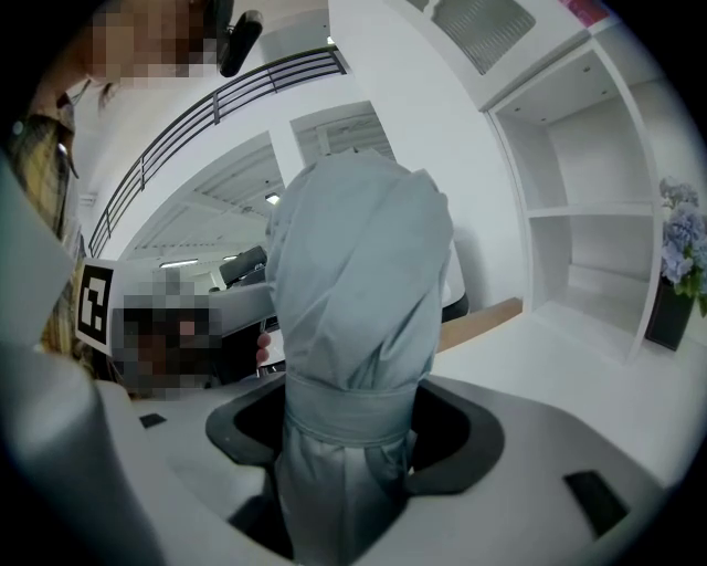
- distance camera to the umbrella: 0.06 meters
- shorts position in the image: not visible
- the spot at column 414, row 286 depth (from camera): 0.07 meters
